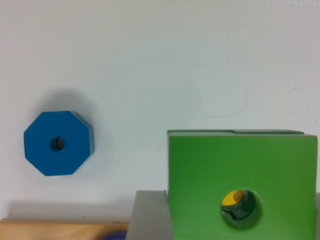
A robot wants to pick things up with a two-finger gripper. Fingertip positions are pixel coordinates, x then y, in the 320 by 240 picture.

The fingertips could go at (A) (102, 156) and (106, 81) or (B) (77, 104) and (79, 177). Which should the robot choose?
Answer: B

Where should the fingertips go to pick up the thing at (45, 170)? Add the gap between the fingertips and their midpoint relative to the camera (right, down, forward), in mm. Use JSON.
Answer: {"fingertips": [[50, 104], [75, 178]], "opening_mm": 90, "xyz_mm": [-113, 25, 355]}

